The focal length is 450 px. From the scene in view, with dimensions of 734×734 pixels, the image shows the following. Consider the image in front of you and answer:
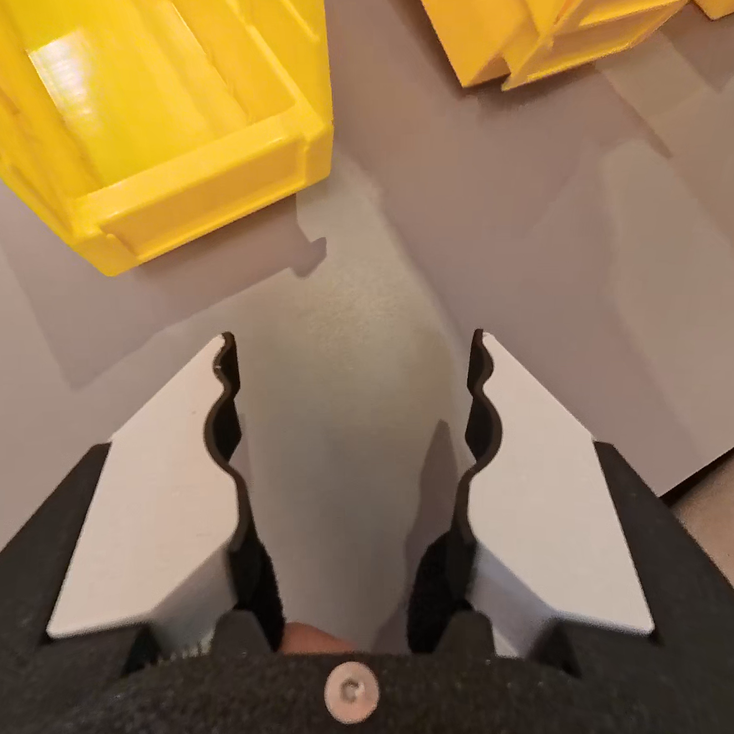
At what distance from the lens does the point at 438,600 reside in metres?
0.166

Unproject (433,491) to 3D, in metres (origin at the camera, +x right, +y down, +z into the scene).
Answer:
(0.027, 0.051, 0.179)

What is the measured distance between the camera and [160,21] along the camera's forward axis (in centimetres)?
23.5

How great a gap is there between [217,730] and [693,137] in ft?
1.028

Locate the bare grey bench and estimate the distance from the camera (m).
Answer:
(576, 253), 0.216 m

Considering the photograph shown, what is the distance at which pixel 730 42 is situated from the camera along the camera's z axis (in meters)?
0.263

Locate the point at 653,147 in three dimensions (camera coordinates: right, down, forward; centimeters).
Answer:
(14.8, -11.2, 23.8)

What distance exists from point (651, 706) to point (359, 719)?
0.034 m

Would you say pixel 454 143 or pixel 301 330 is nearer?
pixel 301 330

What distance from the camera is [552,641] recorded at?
62mm

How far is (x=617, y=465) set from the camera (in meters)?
0.085

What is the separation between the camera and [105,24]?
231mm

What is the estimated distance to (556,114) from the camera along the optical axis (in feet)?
0.784

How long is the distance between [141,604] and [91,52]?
27.3 centimetres

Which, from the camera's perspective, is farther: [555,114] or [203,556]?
[555,114]

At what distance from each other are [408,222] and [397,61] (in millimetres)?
96

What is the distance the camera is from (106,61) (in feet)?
0.739

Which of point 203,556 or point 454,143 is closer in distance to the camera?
point 203,556
